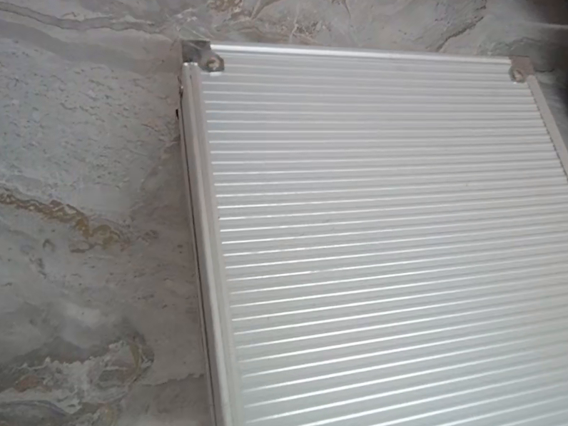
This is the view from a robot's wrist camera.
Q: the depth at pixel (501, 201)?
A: about 22.9 centimeters
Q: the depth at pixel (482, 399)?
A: about 18.3 centimeters
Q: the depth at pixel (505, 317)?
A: about 20.1 centimeters
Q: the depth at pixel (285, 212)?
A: about 20.1 centimeters
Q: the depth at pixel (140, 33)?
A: about 31.2 centimeters
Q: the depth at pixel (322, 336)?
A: about 18.2 centimeters
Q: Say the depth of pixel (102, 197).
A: about 26.0 centimeters
